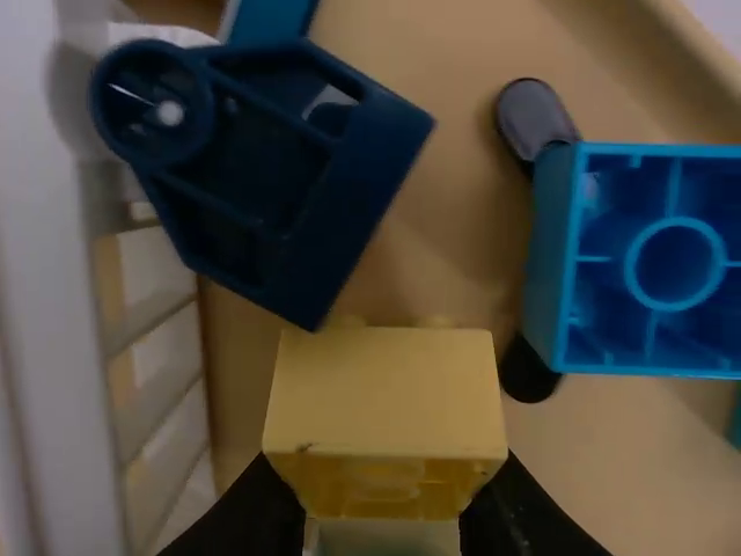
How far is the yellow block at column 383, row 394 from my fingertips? ~3.3 centimetres
